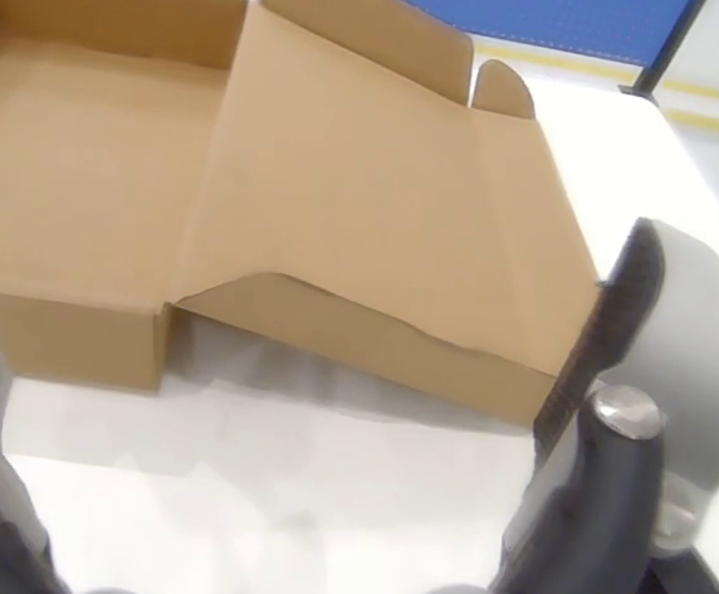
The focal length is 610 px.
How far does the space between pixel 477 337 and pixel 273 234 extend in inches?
4.92

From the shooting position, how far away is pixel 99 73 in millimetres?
455

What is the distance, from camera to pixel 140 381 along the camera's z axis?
0.285m

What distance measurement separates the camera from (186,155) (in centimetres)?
41.4

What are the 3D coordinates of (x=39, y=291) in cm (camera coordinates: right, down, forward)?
(-13.4, -0.1, 24.2)

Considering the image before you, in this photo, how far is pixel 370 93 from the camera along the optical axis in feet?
1.471

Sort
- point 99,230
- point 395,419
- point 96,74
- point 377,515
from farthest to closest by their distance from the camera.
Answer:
point 96,74 > point 99,230 > point 395,419 > point 377,515

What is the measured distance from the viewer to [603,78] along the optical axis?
254.4cm

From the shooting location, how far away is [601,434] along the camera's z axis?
82 millimetres

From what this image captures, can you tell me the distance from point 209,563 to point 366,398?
0.111 meters

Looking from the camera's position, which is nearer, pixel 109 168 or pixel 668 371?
pixel 668 371

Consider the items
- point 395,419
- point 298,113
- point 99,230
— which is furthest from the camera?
point 298,113

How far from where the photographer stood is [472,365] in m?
0.273

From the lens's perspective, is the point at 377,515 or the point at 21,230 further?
the point at 21,230

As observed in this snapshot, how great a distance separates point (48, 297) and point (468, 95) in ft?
1.295

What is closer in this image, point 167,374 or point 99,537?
point 99,537

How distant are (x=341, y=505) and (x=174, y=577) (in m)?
0.078

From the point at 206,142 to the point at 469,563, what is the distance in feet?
1.033

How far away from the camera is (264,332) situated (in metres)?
0.261

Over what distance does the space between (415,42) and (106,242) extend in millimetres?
300

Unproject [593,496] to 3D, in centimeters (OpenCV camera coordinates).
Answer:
(2.8, 2.4, 7.7)

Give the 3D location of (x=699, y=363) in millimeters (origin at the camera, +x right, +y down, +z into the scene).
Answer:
(46, 9, 86)

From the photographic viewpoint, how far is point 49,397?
282 millimetres
